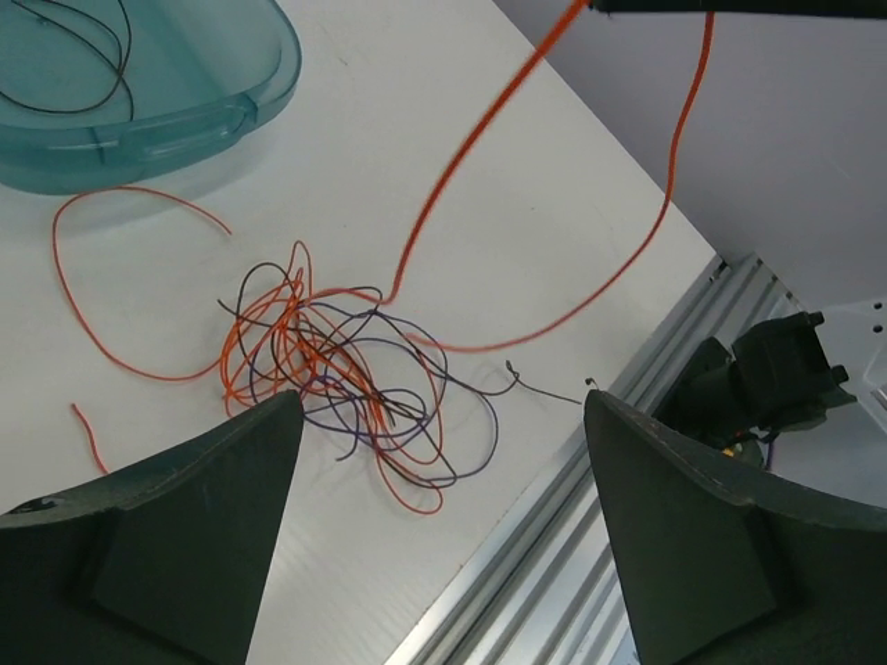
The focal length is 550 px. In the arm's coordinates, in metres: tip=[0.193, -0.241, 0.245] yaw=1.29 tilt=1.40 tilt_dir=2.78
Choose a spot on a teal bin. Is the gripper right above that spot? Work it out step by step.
Teal bin: pixel (125, 90)
Going straight down, the gripper lands at: (290, 531)
Gap right in the picture ≈ -0.170 m
Gap up in the picture ≈ 0.313 m
Picture right, in the arm's axes = (cos(yaw), sin(yaw)) = (cos(1.29), sin(1.29)) = (0.277, 0.961)
Picture up, in the arm's axes = (-sin(yaw), cos(yaw)) = (-0.961, 0.277)
Move = gap right * picture right + gap up * picture up = -0.170 * (0.277, 0.961) + 0.313 * (-0.961, 0.277) = (-0.348, -0.077) m
Target = tip + move = (0.193, -0.241) + (-0.348, -0.077) = (-0.155, -0.318) m
Distance to move = sqrt((-0.348)^2 + (-0.077)^2) = 0.356 m
Lined up (within 0.02 m)? 0.356 >= 0.02, so no
